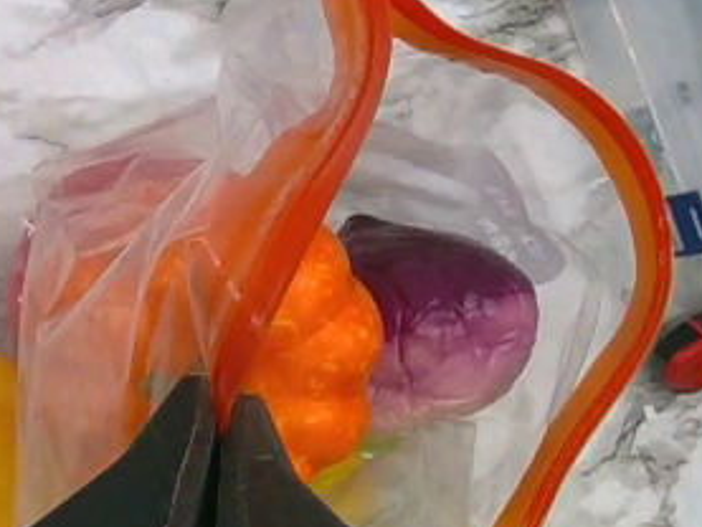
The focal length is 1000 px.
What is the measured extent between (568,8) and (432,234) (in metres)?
0.213

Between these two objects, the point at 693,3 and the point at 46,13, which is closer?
the point at 46,13

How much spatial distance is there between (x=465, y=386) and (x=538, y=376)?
176 mm

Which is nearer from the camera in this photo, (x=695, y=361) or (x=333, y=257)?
(x=333, y=257)

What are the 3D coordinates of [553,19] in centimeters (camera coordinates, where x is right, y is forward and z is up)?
(8.7, 44.4, 10.6)

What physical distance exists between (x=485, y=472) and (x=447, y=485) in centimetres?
2.3

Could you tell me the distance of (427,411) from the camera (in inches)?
10.07

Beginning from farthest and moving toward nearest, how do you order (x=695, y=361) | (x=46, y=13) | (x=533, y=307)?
(x=695, y=361), (x=46, y=13), (x=533, y=307)

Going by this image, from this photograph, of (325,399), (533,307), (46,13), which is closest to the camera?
(325,399)

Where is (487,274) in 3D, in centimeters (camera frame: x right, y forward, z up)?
(3.4, 25.9, -0.3)

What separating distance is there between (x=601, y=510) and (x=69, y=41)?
0.289 m

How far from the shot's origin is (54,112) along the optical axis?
34.5 centimetres

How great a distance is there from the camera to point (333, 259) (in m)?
0.208

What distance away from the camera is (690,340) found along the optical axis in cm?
41.8

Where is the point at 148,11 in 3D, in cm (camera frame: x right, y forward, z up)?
(-7.5, 36.4, 9.3)

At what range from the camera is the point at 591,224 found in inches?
17.35

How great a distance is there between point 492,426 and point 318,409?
0.726ft

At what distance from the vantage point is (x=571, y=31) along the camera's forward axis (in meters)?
0.447

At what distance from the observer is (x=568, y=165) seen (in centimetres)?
43.8

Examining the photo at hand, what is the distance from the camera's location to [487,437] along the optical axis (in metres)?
0.409

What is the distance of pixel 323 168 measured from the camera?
0.480 ft

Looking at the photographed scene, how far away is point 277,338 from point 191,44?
0.204 m
